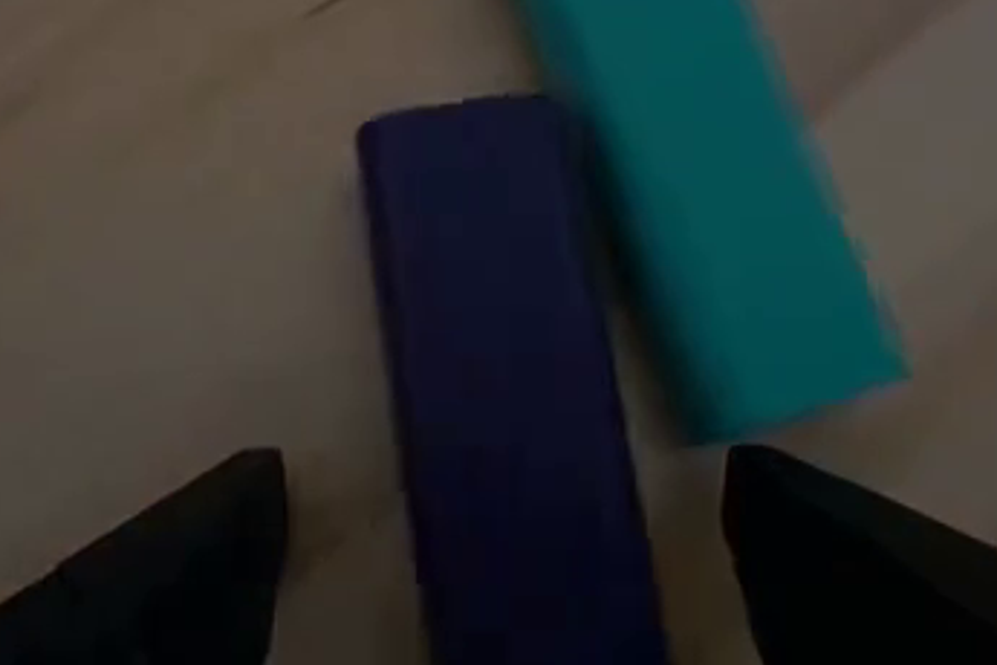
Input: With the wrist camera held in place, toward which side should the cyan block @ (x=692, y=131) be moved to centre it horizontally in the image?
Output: Left.
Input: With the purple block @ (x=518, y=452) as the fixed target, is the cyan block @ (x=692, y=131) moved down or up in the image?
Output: Down.
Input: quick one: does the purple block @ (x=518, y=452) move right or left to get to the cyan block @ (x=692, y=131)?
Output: Right.
